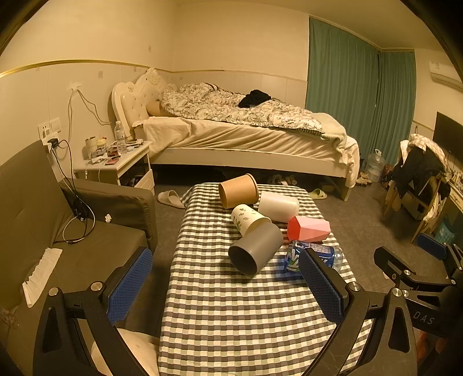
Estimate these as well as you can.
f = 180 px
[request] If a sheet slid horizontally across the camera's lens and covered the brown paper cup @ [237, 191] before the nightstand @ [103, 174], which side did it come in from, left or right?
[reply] Right.
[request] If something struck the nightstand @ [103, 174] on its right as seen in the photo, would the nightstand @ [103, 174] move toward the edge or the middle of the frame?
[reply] The edge.
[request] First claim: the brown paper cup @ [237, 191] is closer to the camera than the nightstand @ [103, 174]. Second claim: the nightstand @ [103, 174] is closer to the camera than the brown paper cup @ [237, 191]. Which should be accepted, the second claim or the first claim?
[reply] The first claim.
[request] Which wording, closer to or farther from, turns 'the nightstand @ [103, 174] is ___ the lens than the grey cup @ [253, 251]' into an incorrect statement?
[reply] Closer to.
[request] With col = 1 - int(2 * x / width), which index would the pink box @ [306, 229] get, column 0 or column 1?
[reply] Column 0.
